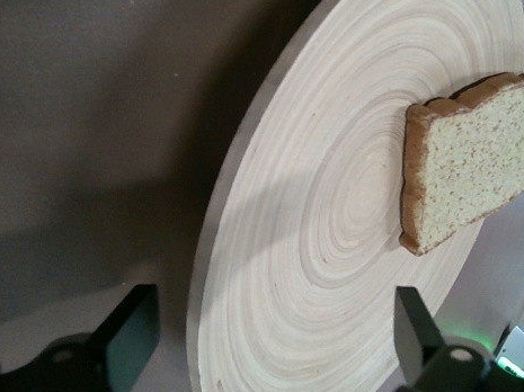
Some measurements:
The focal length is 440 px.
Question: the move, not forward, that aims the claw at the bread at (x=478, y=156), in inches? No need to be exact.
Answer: Move 5 inches right and 2 inches up.

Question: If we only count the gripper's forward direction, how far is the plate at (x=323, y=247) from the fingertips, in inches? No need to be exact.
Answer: Something like 4 inches.

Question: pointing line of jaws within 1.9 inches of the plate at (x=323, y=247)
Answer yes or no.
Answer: Yes.

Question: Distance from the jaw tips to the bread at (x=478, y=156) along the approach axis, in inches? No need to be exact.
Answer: Roughly 6 inches.

